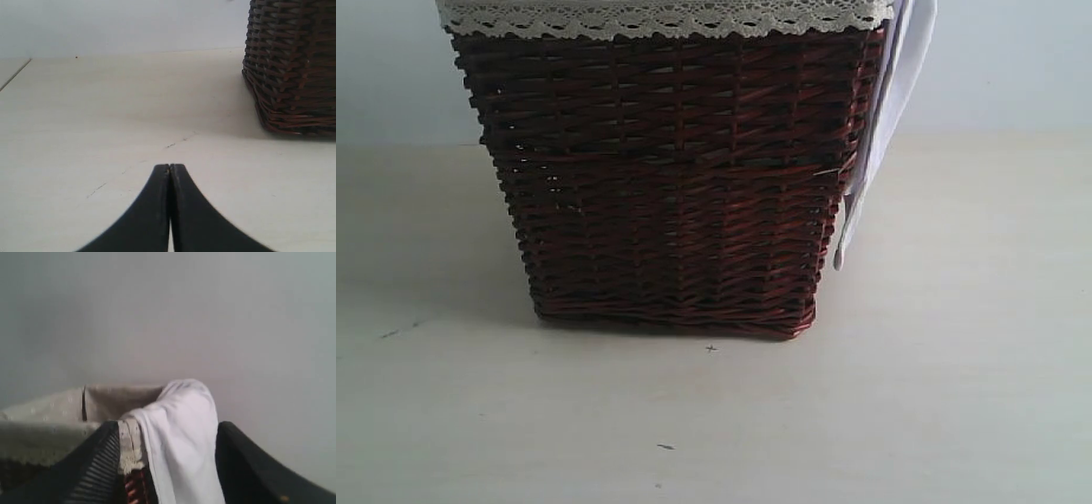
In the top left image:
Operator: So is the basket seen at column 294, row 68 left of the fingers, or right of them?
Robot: Right
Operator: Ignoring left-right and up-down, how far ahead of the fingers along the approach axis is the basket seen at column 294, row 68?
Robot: 23.4 cm
